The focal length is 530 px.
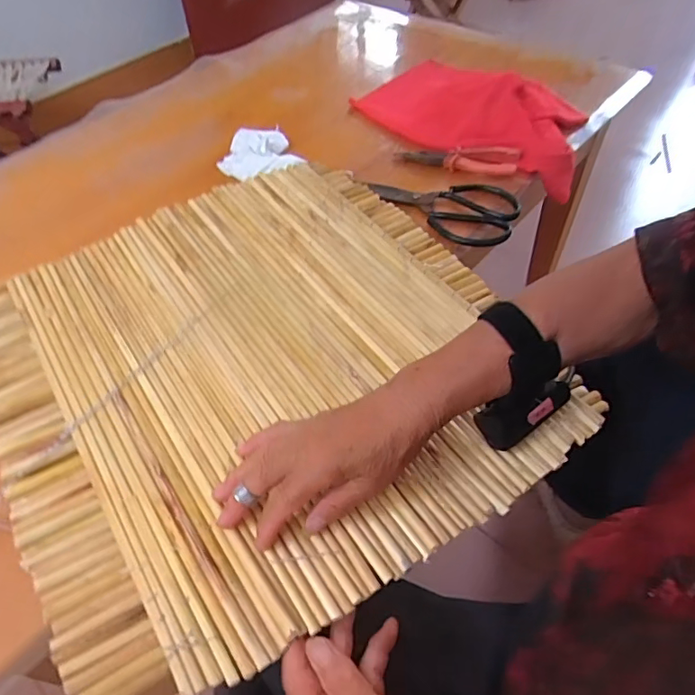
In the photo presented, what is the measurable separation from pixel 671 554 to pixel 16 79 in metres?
1.468

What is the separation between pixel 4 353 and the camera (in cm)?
47.4

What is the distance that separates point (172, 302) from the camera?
19.77 inches

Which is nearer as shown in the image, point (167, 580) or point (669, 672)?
point (669, 672)

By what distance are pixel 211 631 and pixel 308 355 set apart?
235mm

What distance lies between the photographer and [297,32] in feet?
3.023

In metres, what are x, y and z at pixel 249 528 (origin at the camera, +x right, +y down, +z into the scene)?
(-0.069, 0.129, 0.362)

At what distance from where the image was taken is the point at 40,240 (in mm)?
606

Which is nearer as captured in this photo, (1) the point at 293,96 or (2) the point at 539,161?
(2) the point at 539,161

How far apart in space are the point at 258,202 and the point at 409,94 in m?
0.317

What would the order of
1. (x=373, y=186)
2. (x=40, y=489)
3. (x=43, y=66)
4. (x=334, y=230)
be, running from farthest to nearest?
(x=43, y=66) → (x=373, y=186) → (x=334, y=230) → (x=40, y=489)

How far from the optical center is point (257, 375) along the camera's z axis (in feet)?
1.474

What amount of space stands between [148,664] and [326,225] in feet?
1.410

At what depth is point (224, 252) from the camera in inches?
21.53

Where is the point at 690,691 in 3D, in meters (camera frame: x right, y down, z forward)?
(0.145, 0.146, 0.219)

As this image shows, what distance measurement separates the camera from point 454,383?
355 mm

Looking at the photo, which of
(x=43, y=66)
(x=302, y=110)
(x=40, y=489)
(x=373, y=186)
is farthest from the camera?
(x=43, y=66)

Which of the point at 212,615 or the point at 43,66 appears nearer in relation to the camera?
the point at 212,615

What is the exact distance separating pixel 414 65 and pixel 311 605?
2.585 feet

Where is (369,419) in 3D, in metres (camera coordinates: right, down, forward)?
(0.014, 0.048, 0.350)

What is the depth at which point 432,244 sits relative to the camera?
55.9 centimetres

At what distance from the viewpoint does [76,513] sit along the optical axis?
37.6 cm

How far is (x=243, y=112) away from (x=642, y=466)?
0.725 m
